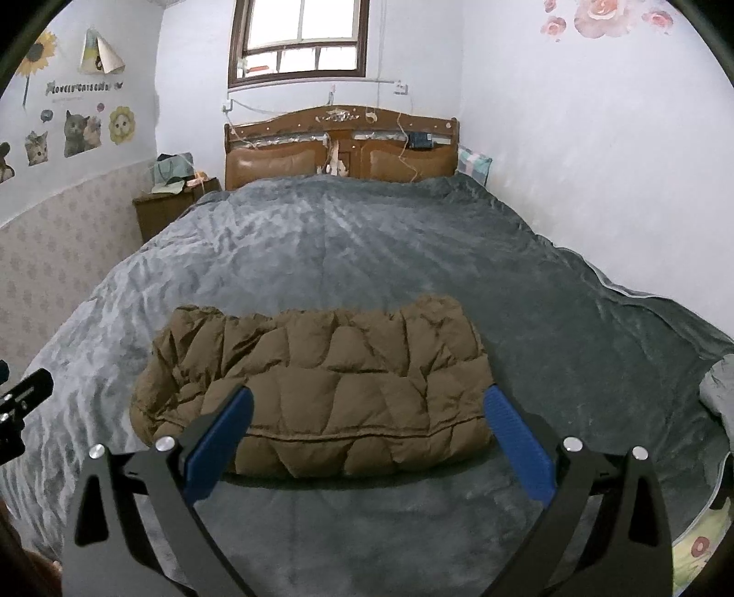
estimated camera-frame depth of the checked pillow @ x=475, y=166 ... 155.1 centimeters.
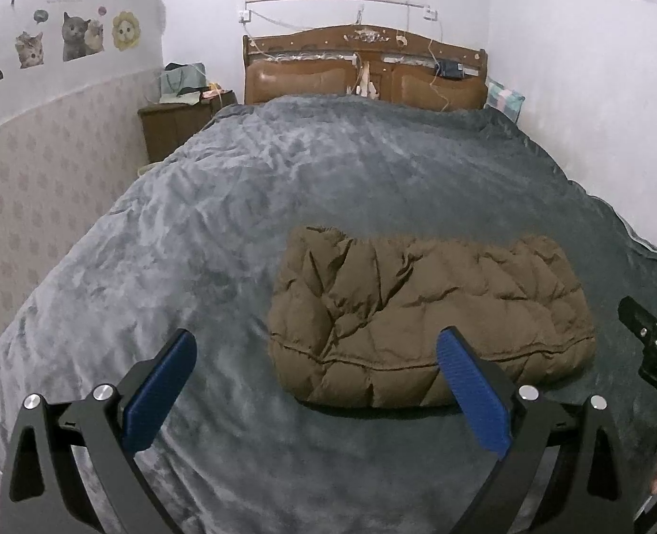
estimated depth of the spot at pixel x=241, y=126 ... 132.7 centimeters.
